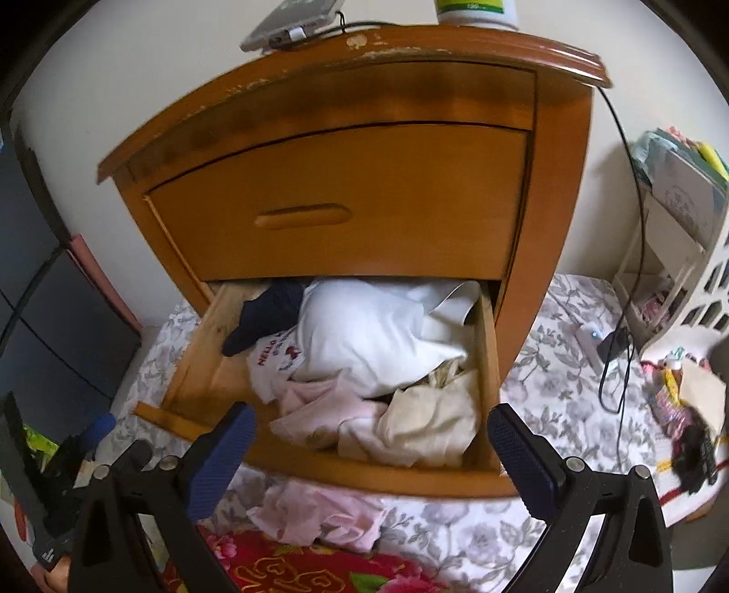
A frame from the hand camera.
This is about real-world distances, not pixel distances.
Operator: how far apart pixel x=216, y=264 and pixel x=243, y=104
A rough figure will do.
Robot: 8 in
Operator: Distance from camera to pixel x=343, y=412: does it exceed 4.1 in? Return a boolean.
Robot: true
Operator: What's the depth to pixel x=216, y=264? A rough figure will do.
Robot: 12 in
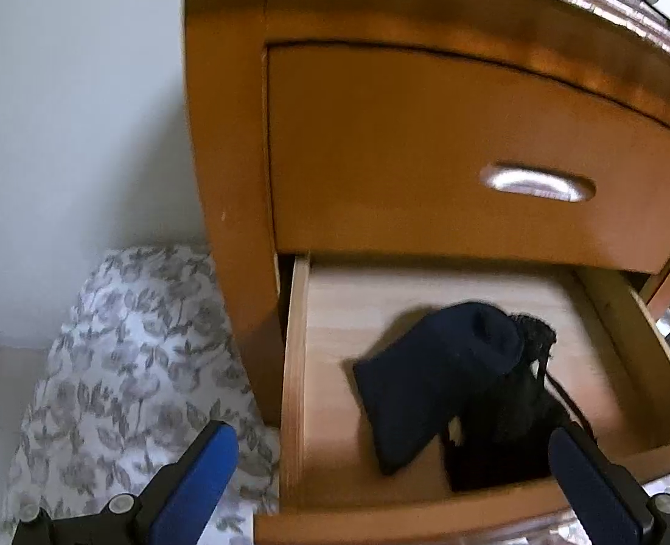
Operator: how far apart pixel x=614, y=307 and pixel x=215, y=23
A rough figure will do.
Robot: 18 in
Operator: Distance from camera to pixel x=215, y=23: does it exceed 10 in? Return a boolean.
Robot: false
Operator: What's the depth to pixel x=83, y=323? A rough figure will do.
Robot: 22 in
